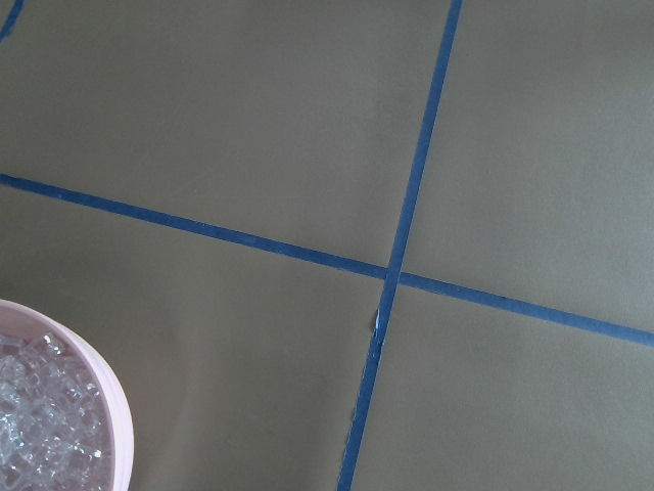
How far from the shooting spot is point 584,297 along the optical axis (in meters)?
0.374

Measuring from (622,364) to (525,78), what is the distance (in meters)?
0.251

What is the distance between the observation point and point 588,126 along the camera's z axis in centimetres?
40.6

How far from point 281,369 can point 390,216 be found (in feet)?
0.497

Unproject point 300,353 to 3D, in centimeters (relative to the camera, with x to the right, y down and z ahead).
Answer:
(-2.1, 8.6, 36.9)

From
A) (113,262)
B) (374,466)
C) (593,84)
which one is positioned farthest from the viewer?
(593,84)

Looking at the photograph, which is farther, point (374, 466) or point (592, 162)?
point (592, 162)

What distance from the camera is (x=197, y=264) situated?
1.270 feet

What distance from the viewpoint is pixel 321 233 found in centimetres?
39.0

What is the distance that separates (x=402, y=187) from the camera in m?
0.398

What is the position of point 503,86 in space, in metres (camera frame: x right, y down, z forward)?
(0.154, -0.139, 0.416)

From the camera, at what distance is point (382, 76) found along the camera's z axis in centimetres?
42.1

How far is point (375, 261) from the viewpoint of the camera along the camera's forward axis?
0.384 metres

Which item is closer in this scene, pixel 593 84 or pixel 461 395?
pixel 461 395

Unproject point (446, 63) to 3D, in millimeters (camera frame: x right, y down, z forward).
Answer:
(105, -161, 423)

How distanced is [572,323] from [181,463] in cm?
31.9

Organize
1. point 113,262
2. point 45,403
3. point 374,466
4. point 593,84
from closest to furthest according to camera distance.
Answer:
point 45,403 → point 374,466 → point 113,262 → point 593,84

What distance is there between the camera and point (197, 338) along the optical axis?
37.4cm

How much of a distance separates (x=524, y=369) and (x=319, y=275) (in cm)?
17.5

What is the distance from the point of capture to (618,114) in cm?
40.8

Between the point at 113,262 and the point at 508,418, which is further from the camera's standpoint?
the point at 113,262

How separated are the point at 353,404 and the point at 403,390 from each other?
0.040 m

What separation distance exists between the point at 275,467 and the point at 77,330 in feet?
0.623
